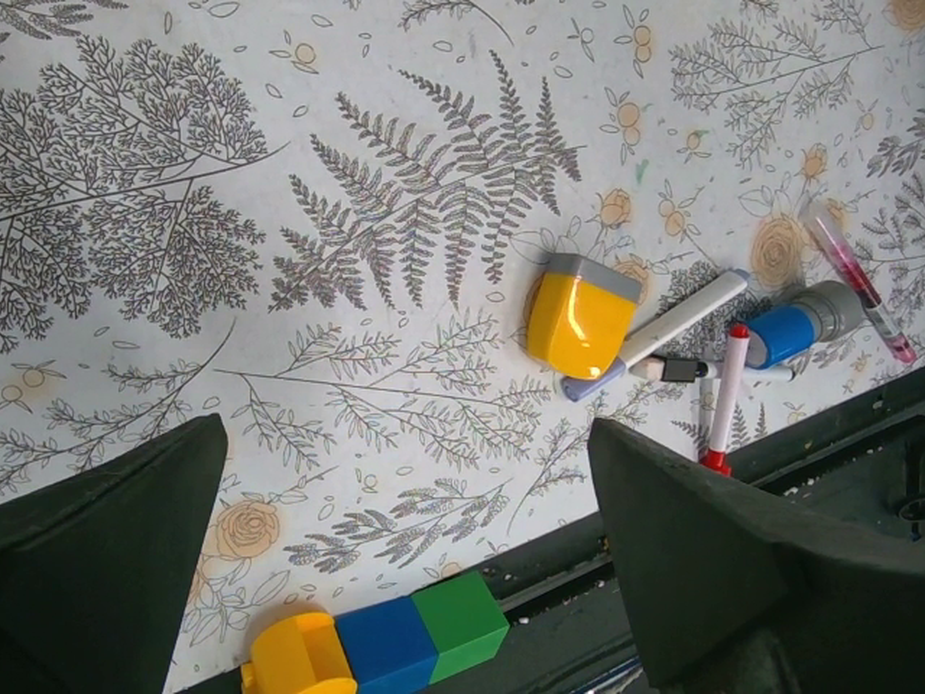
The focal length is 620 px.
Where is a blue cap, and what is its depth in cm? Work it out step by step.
Location: (782, 331)
Edges: (748, 348), (809, 319)
Size in the image = sqrt((809 - 748)^2 + (348 - 319)^2) = 68 px
Actual size: about 3.8 cm
Distance = focal length * actual size / size in the image = 620 * 3.8 / 68 = 34.6 cm
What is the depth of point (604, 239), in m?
0.304
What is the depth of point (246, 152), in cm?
23.7
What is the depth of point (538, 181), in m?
0.285
